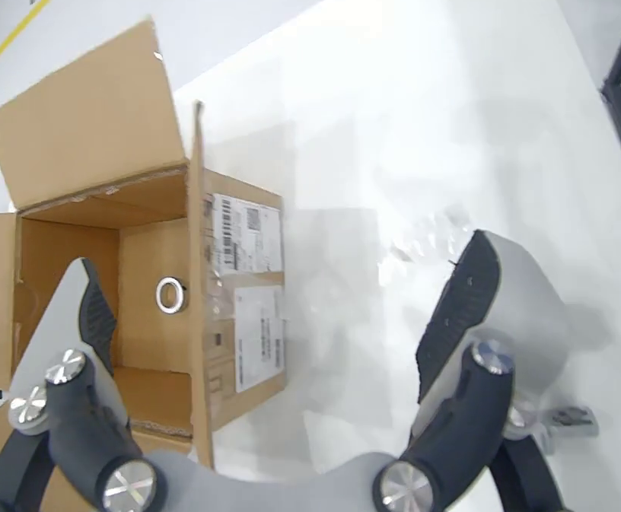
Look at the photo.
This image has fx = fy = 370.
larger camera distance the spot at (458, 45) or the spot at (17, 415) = the spot at (458, 45)
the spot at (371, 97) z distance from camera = 41.1 cm
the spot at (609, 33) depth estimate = 81.0 cm
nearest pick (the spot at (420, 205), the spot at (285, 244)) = the spot at (420, 205)
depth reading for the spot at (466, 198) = 36.4 cm
